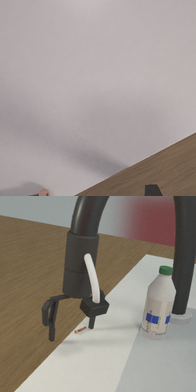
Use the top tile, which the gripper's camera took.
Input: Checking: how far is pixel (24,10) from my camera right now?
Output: That's 10.2 cm.
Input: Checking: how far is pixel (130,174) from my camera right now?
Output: That's 99.3 cm.
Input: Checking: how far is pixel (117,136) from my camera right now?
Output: That's 11.8 cm.
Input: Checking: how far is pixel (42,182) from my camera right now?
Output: That's 12.8 cm.
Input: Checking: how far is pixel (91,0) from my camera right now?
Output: That's 9.9 cm.
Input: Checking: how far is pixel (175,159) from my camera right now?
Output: That's 96.7 cm.
